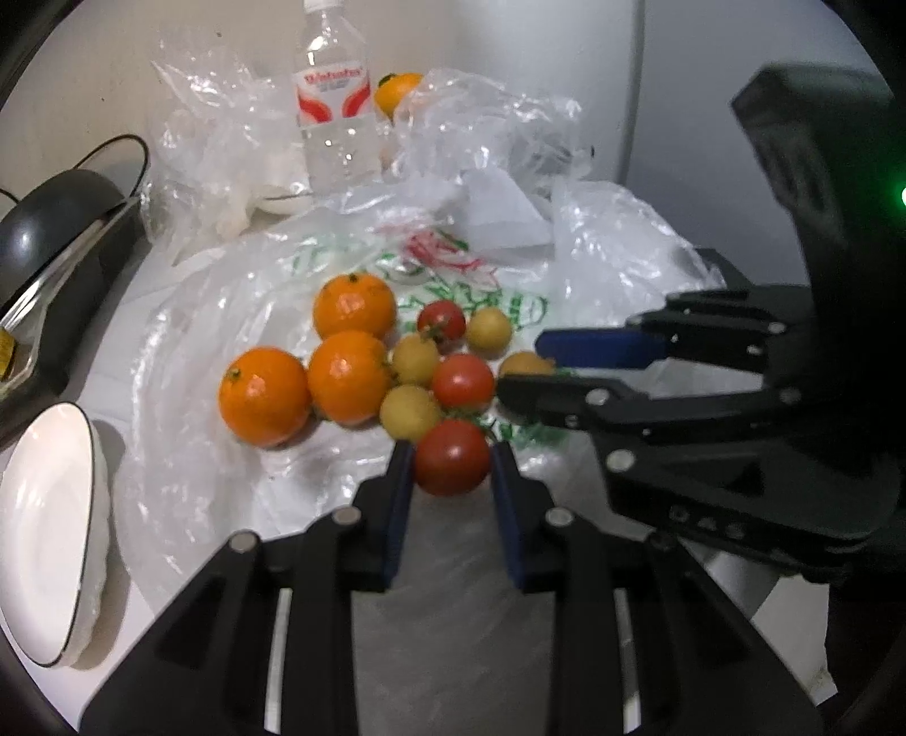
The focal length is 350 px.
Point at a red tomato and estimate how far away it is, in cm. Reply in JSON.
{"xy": [452, 457], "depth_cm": 10.6}
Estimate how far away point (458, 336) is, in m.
0.174
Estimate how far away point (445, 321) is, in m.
0.171
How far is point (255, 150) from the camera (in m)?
0.216
